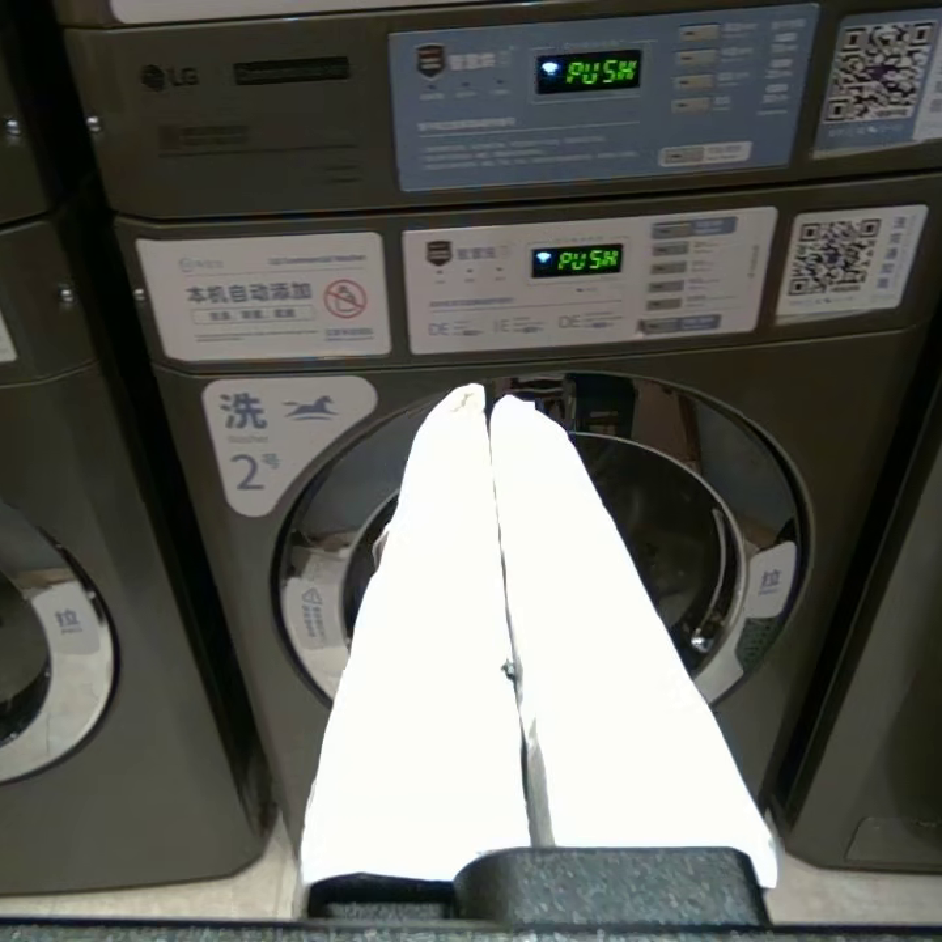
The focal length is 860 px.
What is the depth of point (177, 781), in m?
1.112
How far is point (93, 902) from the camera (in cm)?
122.7
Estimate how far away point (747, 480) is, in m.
0.808
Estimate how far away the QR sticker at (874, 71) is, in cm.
61.6
